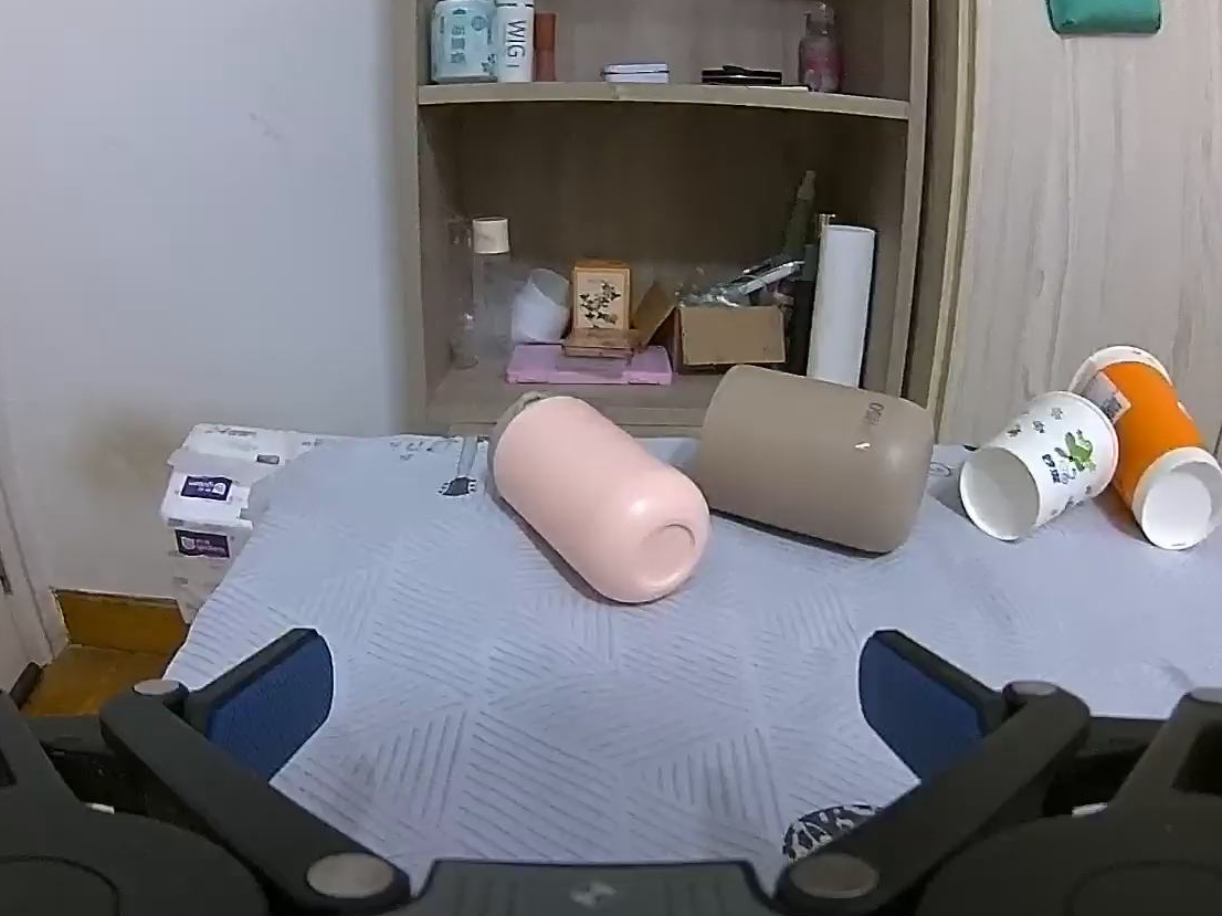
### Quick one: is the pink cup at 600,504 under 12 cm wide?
Yes

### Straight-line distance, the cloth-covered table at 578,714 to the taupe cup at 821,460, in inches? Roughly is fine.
7 in

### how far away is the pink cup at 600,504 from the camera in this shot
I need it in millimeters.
334 mm

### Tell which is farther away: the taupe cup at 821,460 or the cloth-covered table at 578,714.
The taupe cup

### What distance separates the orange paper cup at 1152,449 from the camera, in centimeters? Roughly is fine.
39 cm

